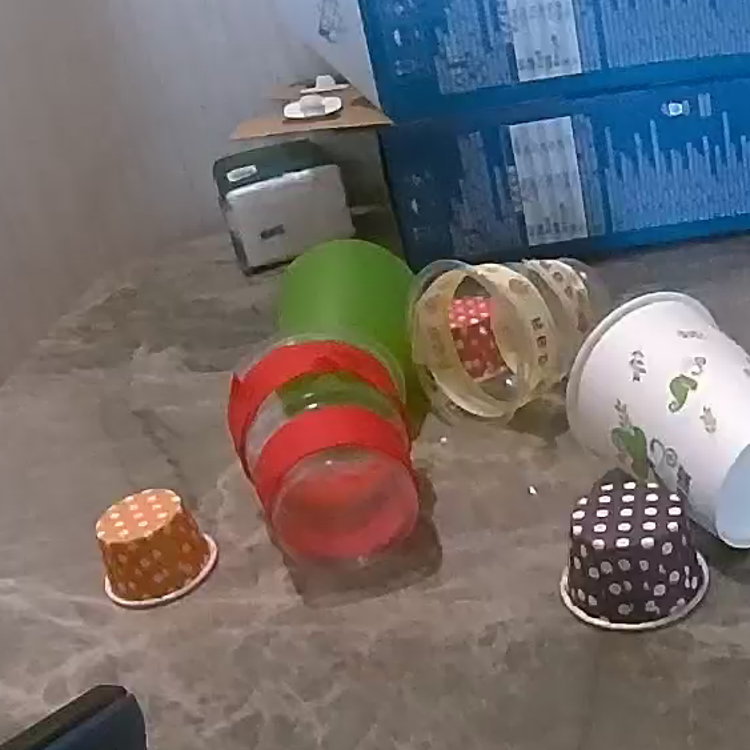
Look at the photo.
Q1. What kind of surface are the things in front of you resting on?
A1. A grey-brown, marble-patterned surface

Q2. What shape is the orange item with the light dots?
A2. It is a short, round cup shape that tapers towards its flat top.

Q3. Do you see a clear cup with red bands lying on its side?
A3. Yes, a clear cup with red bands is lying on its side.

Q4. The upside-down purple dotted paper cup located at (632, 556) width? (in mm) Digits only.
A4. 46

